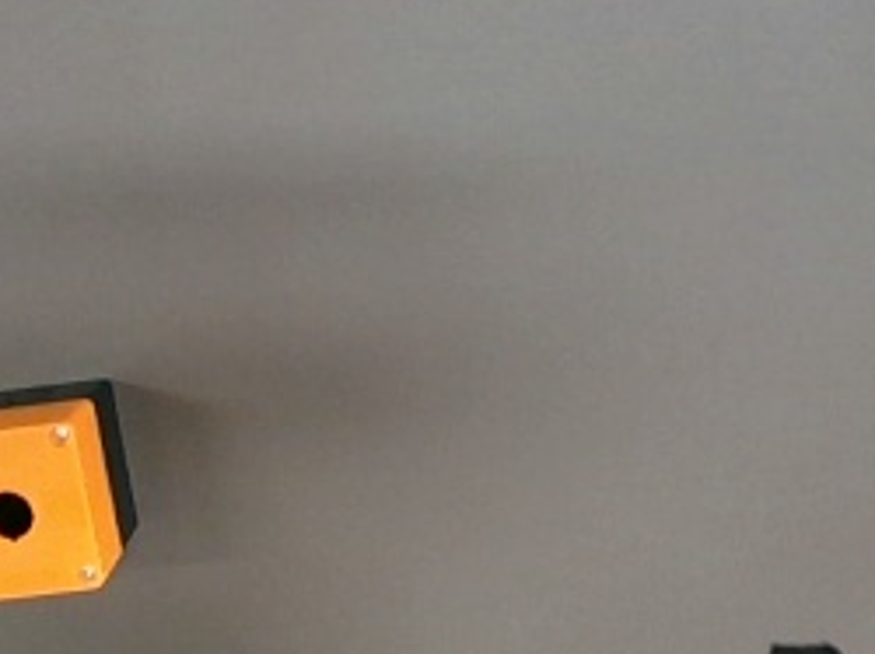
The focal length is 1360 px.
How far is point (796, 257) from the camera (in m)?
0.624
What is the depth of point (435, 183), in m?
0.623
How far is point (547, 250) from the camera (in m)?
0.627
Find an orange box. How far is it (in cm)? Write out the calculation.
Pixel: (26, 487)
Opposite edges: (9, 393), (43, 594)
Size in the image = √((43 − 9)² + (594 − 393)²) = 204 px
Real size ≈ 9.0 cm
Distance from the camera = focal length × real size / size in the image = 1360 × 9.0 / 204 = 60.0 cm
